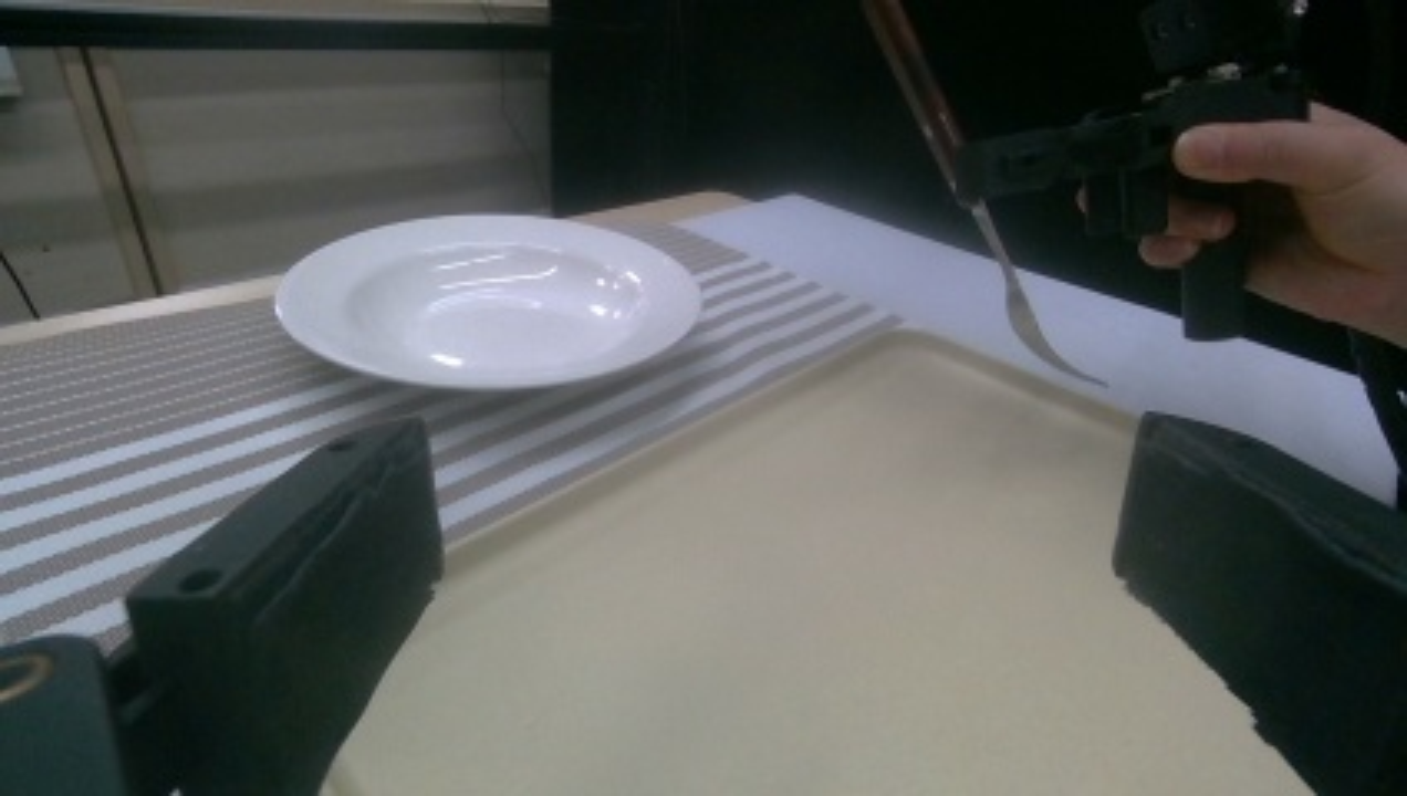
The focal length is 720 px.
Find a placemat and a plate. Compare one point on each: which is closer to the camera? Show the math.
Placemat: pixel (164, 409), depth ≈ 31.4 cm
Plate: pixel (466, 303), depth ≈ 41.6 cm
Compare the depths: 31.4 < 41.6
Closer to the camera: placemat
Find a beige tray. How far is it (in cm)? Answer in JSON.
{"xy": [814, 608], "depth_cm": 25.4}
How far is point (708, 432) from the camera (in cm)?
32.9
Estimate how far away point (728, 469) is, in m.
0.316
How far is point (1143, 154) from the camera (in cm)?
27.5
